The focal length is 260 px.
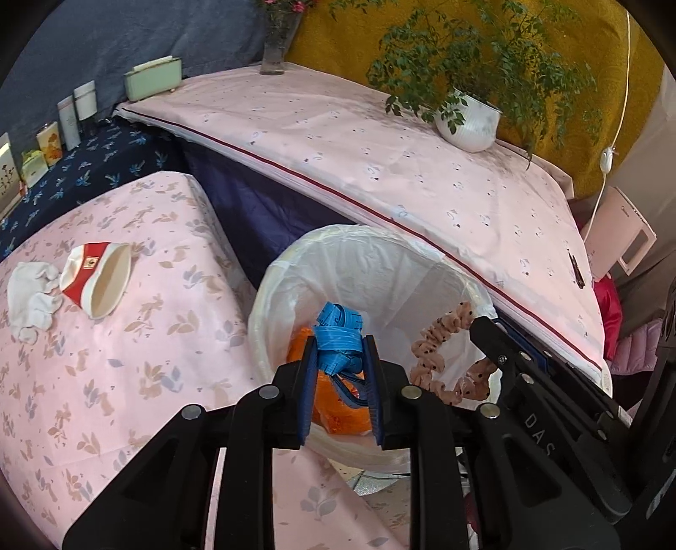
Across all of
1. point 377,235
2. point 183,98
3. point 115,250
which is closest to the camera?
point 115,250

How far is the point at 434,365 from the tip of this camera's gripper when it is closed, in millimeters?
94

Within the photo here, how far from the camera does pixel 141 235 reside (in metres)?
0.249

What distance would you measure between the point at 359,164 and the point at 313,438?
0.334m

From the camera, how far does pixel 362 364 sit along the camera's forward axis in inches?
4.25

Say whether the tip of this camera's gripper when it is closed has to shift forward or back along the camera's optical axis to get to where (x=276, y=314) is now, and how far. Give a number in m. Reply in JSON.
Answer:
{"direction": "forward", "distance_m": 0.120}

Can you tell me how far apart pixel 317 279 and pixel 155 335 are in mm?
199

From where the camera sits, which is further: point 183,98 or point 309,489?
point 183,98

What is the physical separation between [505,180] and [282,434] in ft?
2.082

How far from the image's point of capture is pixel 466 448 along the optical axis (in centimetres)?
5.9

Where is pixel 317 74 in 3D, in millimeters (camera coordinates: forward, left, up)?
(811, 84, 796)

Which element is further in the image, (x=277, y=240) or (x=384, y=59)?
(x=277, y=240)

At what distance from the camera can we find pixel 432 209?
1.037 ft

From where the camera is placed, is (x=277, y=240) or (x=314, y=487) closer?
(x=314, y=487)

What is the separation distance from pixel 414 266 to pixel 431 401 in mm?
263

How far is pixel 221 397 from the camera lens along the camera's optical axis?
17.4cm

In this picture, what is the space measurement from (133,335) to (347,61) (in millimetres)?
1072

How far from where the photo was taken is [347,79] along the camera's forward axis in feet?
2.696

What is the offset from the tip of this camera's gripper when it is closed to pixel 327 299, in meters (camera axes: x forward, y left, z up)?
(0.235, 0.016, 0.000)

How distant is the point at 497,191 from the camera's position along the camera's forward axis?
1.396 ft

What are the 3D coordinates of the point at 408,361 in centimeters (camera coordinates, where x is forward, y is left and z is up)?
(38.2, -10.9, -13.5)

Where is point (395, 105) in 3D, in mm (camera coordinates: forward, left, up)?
(487, -128, 382)

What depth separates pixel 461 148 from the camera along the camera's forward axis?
1.742 feet

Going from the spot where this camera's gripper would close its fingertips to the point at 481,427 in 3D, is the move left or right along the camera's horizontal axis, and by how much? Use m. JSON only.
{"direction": "right", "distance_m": 0.041}

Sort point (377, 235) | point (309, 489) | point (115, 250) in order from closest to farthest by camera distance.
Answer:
point (309, 489) → point (115, 250) → point (377, 235)

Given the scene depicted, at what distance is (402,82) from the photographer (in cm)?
40.1

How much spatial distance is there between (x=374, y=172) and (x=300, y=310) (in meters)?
0.213
